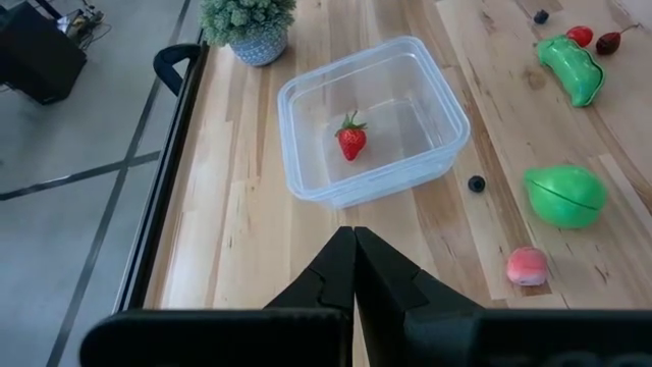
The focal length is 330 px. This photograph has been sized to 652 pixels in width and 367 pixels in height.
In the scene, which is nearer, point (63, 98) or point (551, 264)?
point (551, 264)

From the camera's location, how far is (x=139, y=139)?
2.279 metres

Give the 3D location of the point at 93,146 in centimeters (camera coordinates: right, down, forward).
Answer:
(-175.5, -30.0, 243.7)

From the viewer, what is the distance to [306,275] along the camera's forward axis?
7.1 centimetres

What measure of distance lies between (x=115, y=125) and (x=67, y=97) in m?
1.057

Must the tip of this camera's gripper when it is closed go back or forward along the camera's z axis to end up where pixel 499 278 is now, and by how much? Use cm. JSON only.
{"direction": "forward", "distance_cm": 15.4}

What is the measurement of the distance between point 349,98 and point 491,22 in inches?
8.12

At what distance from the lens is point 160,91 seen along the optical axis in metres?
2.522

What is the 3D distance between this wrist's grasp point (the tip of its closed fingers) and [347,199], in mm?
217

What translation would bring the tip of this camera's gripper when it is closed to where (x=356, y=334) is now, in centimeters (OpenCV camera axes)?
(1.3, 10.6, 16.8)

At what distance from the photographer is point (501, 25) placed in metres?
0.406

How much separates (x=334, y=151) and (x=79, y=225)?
7.343ft

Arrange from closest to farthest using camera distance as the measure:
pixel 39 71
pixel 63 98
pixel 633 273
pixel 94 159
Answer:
pixel 633 273, pixel 94 159, pixel 39 71, pixel 63 98

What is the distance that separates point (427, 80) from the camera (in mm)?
330

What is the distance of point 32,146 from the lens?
276.9 cm

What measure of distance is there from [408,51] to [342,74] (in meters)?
0.075

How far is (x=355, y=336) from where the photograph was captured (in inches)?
10.90

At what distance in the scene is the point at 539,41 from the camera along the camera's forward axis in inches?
14.72

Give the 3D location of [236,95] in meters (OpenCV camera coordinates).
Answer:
(-0.144, -0.143, 0.518)

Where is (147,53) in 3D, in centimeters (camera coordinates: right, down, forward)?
(-164.7, -120.8, 297.1)

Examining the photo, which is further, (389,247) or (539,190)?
(539,190)

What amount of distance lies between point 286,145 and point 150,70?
299.1 cm

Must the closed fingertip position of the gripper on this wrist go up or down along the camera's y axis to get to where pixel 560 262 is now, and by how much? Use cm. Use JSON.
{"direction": "down", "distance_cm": 4.0}

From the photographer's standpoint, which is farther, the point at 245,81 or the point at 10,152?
the point at 10,152

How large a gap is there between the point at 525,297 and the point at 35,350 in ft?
7.242

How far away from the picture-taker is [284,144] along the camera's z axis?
334 mm

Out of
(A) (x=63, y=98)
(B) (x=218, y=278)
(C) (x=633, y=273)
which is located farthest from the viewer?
(A) (x=63, y=98)
